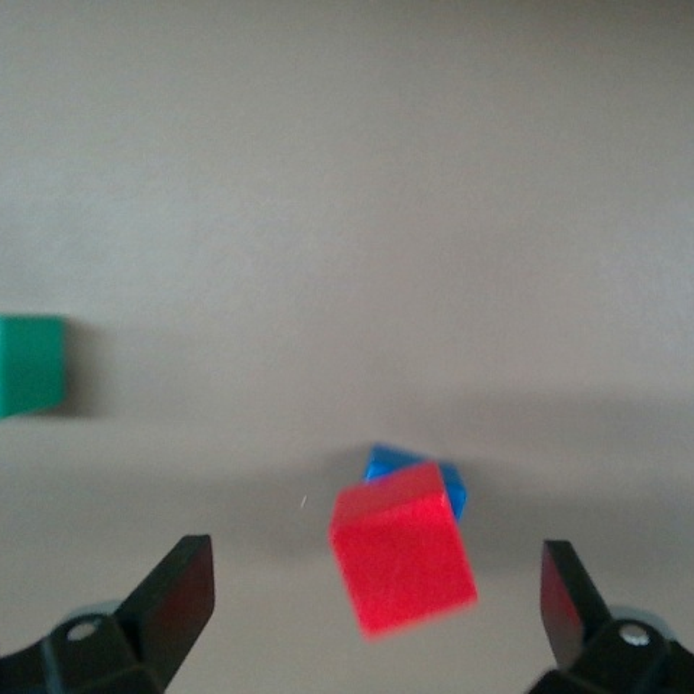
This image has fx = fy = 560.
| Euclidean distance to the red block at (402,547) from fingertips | 5.7 centimetres |
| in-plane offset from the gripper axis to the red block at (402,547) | 0.4 centimetres right / 2.4 centimetres down |
